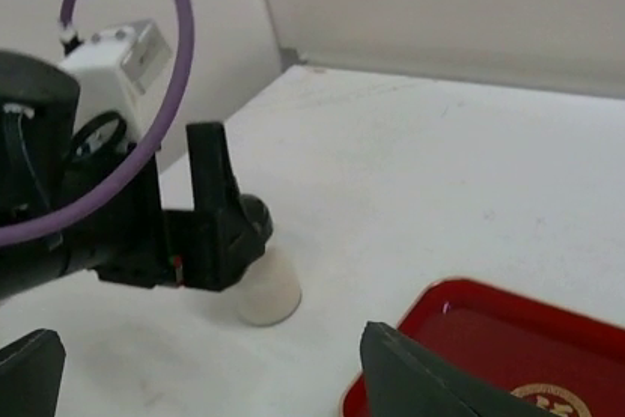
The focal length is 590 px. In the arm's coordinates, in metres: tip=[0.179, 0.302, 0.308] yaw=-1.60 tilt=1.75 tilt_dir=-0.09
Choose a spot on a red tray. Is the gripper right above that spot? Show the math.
Red tray: pixel (604, 377)
Going straight down, the gripper lands: below the picture
Gap right in the picture ≈ 0.178 m
Gap up in the picture ≈ 0.159 m
Picture right, in the arm's axes = (cos(yaw), sin(yaw)) = (cos(-1.60), sin(-1.60)) = (-0.029, -1.000)
Picture up, in the arm's axes = (-sin(yaw), cos(yaw)) = (1.000, -0.029)
Move = gap right × picture right + gap up × picture up = 0.178 × (-0.029, -1.000) + 0.159 × (1.000, -0.029) = (0.154, -0.183) m
New position = tip + move = (0.179, 0.302) + (0.154, -0.183) = (0.333, 0.119) m
Length of the move = √(0.154² + (-0.183)²) = 0.239 m
Lined up (within 0.02 m)? 0.239 ≥ 0.02, so no
